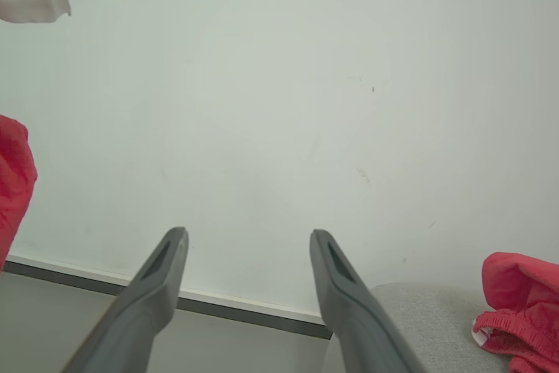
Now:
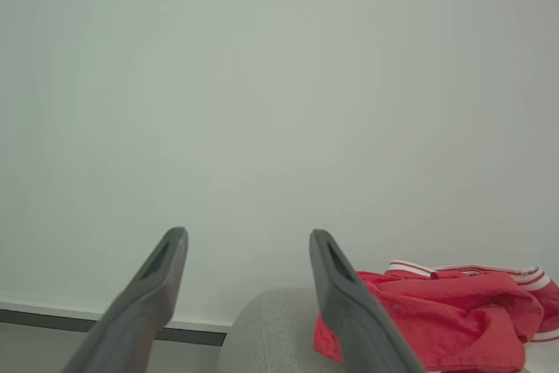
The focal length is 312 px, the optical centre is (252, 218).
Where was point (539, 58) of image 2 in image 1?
out of view
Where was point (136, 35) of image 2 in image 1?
[249, 27]
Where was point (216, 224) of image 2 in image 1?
[319, 213]
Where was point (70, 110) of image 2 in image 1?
[187, 105]
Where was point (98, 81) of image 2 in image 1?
[212, 76]
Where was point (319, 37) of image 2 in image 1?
[443, 8]
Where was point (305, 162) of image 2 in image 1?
[421, 147]
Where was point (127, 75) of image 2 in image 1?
[239, 68]
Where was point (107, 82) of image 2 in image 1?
[220, 76]
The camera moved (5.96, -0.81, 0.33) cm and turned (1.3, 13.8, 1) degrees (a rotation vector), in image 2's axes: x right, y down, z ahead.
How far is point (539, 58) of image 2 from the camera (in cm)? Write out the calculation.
Match in image 1: out of view, so can't triangulate
Estimated depth ~ 60.6 cm
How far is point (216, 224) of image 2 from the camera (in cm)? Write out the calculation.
Match in image 1: (319, 213)
Lens distortion: small
Corrected for the turn = (319, 213) rotated by (-1.3, -13.8, -1) degrees = (243, 220)
Shift in x = 243 - 216 = 27 px
Pixels from centre = 243 - 252 = -9 px
Depth = (focal length * move right - pixels from centre * move ahead) / shift = (312 * 5.96 - (-9) * 0.33) / 27 = (1859.52 - (-2.97)) / 27 = 1862.49 / 27 = 69.0 cm
